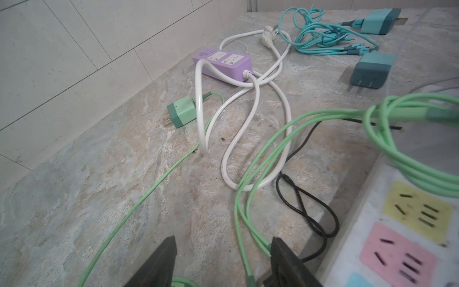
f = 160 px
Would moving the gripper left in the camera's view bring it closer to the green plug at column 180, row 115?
Yes
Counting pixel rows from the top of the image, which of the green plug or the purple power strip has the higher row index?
The green plug
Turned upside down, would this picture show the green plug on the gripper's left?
No
